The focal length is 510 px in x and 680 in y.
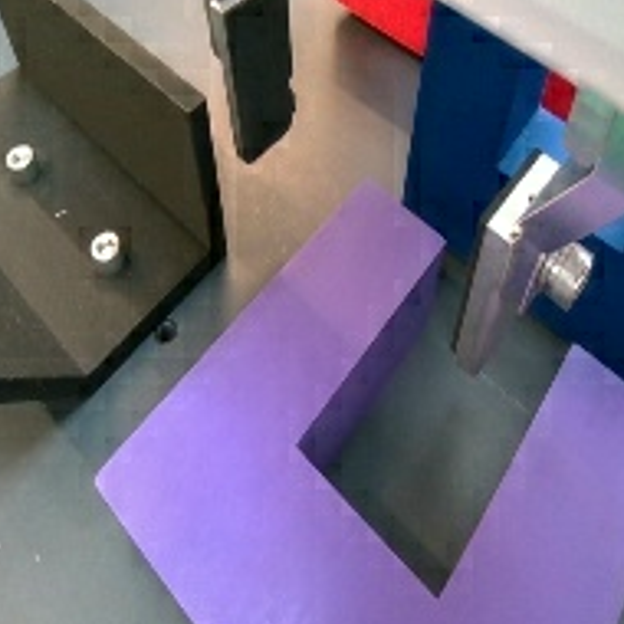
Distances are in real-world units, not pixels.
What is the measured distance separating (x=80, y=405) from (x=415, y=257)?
105 mm

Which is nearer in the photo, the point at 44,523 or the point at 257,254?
the point at 44,523

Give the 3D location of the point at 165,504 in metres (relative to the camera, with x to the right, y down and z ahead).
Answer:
(-0.032, 0.032, 0.112)

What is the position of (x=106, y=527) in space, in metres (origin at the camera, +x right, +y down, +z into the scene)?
(-0.056, 0.044, 0.140)

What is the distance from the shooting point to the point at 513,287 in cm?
11.6

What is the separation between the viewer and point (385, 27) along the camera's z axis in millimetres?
241

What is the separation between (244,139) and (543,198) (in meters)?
0.104

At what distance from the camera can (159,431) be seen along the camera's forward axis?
120mm

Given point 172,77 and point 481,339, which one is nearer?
point 481,339

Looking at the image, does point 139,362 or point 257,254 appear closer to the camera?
point 139,362

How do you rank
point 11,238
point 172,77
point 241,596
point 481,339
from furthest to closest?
point 11,238
point 172,77
point 481,339
point 241,596

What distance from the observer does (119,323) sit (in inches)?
6.40

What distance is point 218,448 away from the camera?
118 mm

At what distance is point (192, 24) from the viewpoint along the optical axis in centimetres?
25.1

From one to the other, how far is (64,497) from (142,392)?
0.101 feet

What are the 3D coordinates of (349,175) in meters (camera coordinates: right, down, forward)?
(0.015, -0.040, 0.203)

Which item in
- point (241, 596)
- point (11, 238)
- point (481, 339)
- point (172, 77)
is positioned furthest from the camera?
point (11, 238)

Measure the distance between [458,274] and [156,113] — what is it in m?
0.107

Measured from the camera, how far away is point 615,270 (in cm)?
14.3

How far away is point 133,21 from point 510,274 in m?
0.215

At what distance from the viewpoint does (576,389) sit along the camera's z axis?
0.124m

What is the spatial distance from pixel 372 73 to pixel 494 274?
0.142 metres

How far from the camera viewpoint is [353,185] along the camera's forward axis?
20.0cm
